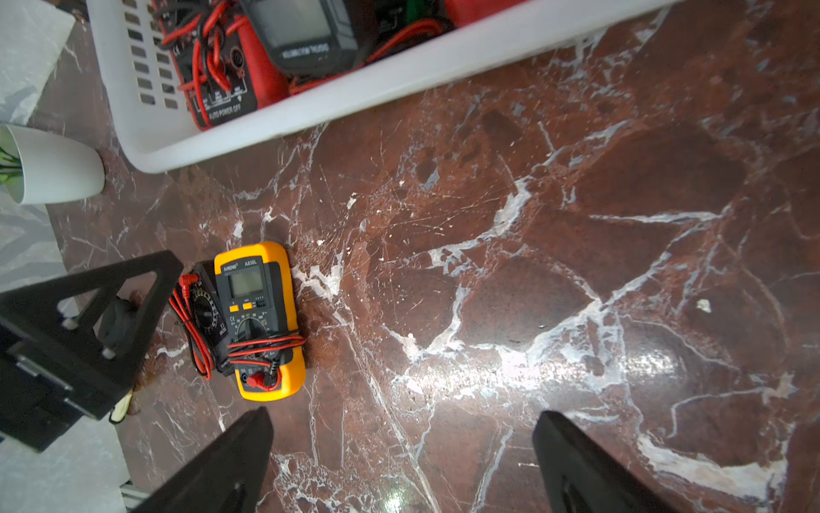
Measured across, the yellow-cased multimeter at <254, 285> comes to 6.8 centimetres.
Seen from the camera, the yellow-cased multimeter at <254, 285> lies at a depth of 27.9 centimetres.
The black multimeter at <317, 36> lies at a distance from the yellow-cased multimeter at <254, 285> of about 21.5 centimetres.
